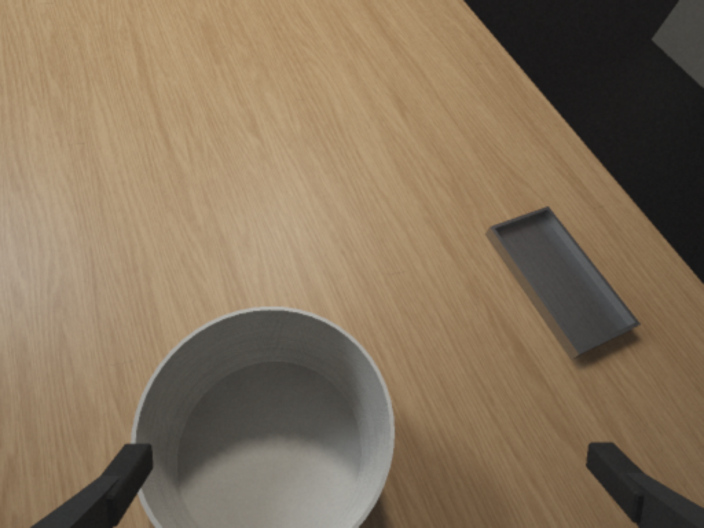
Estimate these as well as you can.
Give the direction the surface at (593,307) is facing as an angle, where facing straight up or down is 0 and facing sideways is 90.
roughly 0°
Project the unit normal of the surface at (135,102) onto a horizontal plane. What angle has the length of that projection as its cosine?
roughly 90°
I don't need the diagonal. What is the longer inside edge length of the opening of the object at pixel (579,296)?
roughly 11.0 centimeters
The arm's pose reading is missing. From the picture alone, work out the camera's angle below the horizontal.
roughly 59°
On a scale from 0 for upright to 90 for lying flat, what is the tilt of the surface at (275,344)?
roughly 6°
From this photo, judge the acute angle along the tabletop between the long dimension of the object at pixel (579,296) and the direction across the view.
roughly 65°
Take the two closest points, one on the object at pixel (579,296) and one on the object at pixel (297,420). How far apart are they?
roughly 15.6 centimeters
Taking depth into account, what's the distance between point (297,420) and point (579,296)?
roughly 23.2 centimeters
